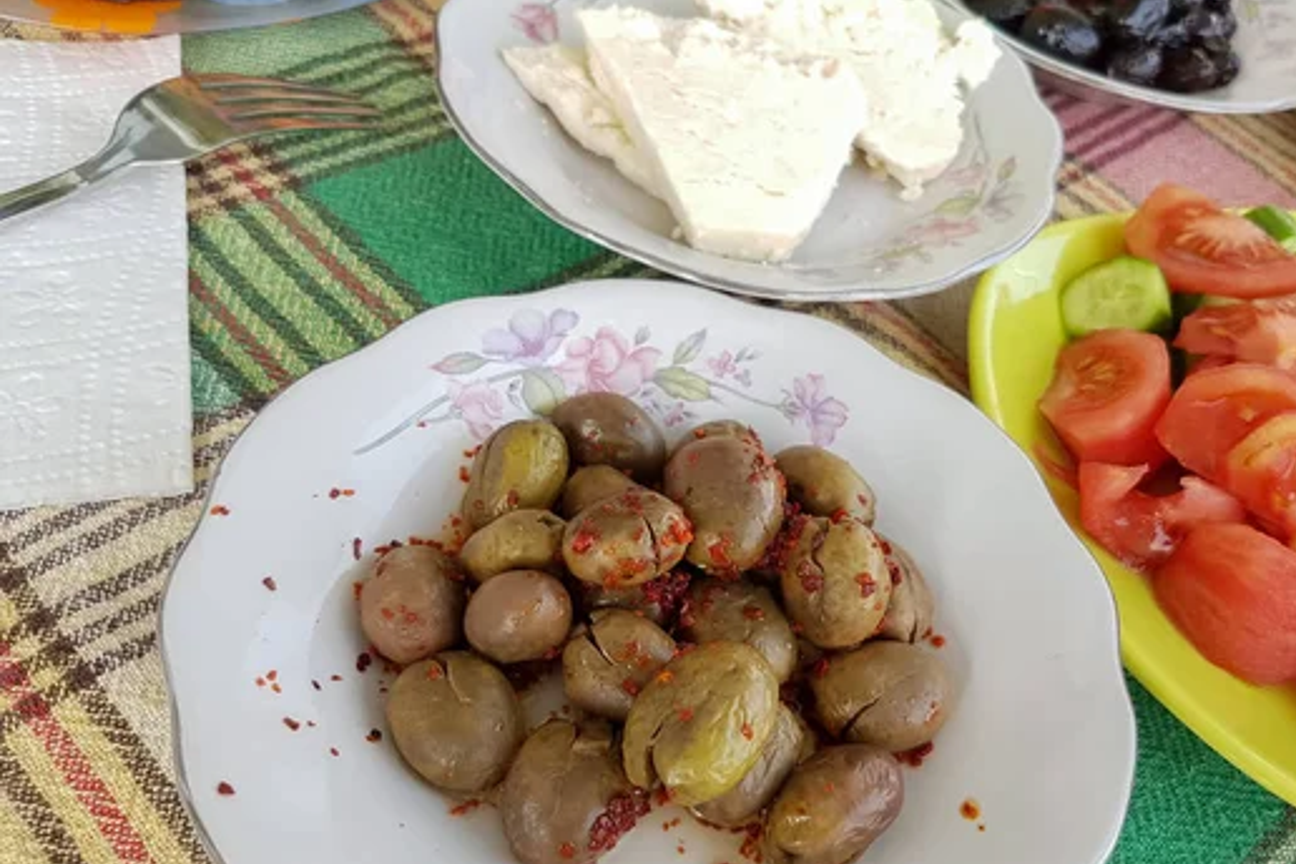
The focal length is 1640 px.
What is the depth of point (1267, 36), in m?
0.52
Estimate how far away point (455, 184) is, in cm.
41.1
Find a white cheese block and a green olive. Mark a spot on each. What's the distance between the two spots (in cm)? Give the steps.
White cheese block: pixel (872, 54), depth ≈ 44.4 cm
Green olive: pixel (702, 722), depth ≈ 28.2 cm
Gap in the image plane ≈ 16.0 cm
Depth gap = 44.4 - 28.2 = 16.2 cm
Straight-line distance = sqrt(gap in the image plane^2 + depth gap^2) = sqrt(16.0^2 + 16.2^2) = 22.8 cm
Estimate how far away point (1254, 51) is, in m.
0.52
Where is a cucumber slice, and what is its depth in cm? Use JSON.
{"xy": [1116, 300], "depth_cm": 40.2}
